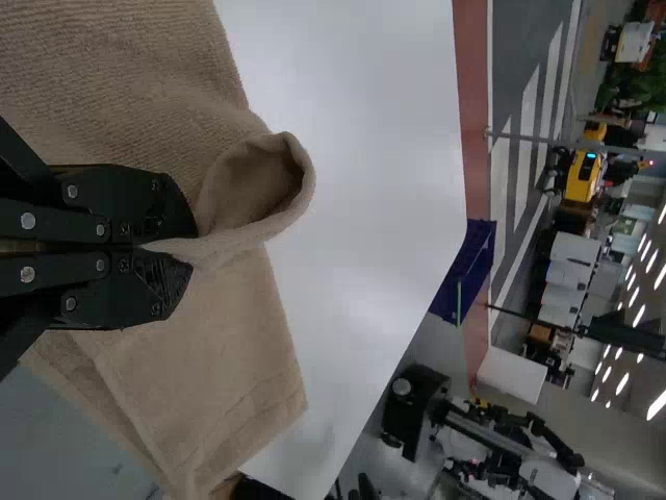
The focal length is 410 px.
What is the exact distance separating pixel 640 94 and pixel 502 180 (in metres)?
5.97

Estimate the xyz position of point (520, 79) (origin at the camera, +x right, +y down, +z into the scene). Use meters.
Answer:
(1.851, -1.633, 3.981)

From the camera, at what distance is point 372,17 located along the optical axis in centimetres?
40.7

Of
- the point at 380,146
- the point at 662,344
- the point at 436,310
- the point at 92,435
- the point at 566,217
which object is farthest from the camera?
the point at 566,217

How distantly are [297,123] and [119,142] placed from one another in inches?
6.53

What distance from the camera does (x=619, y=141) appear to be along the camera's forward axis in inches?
302.77

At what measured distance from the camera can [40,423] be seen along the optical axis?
1049mm

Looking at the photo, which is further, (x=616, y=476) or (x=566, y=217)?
(x=566, y=217)

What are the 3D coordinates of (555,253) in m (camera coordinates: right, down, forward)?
(4.316, 0.148, 7.869)

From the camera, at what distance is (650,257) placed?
8010 mm

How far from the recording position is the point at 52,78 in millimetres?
199

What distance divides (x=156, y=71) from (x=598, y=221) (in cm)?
1001.0

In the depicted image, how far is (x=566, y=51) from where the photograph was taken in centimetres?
512.0

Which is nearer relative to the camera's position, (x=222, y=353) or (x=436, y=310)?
(x=222, y=353)

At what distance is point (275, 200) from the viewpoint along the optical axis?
30.5 centimetres

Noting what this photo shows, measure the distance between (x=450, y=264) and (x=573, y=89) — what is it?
6.74 meters

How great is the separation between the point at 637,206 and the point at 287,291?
33.356 feet

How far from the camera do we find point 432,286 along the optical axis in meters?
0.78

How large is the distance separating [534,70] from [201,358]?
4904 millimetres

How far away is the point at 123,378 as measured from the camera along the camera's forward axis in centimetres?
27.8

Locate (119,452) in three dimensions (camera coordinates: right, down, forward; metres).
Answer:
(-0.665, 0.645, 1.262)

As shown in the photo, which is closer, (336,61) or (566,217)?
(336,61)

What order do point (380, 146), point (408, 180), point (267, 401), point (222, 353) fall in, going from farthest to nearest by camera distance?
point (408, 180) > point (380, 146) > point (267, 401) > point (222, 353)
